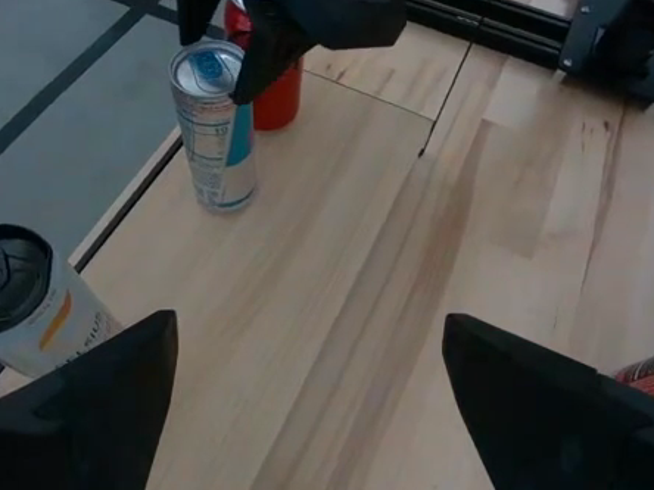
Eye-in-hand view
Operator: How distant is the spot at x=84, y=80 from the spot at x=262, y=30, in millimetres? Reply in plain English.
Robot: They're about 1660 mm apart.
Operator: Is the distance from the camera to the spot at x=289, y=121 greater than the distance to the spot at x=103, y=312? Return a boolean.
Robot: True
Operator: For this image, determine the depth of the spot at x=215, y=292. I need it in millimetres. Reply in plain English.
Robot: That's 367 mm.
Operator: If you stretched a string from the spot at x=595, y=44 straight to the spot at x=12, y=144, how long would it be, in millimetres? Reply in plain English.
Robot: About 1583 mm apart.
